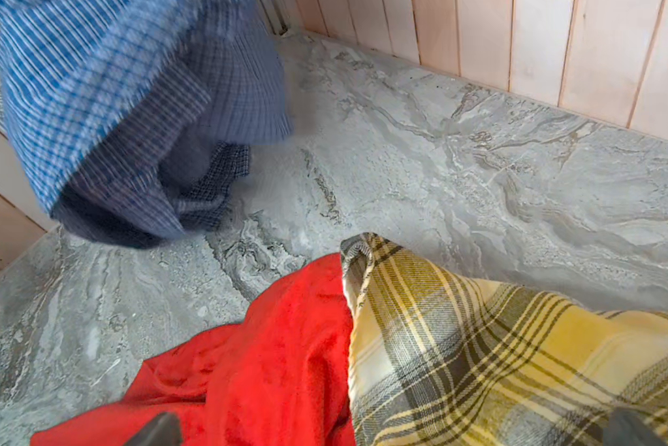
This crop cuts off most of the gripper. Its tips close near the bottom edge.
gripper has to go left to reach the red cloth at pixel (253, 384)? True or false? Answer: True.
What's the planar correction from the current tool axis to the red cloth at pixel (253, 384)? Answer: Left: 3 in, down: 6 in.
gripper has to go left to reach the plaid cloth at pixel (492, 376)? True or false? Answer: False.
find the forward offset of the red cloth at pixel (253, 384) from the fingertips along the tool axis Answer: 5 in.
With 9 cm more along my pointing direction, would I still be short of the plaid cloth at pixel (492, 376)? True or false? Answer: True.
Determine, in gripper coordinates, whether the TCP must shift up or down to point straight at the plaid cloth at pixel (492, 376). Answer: Down.
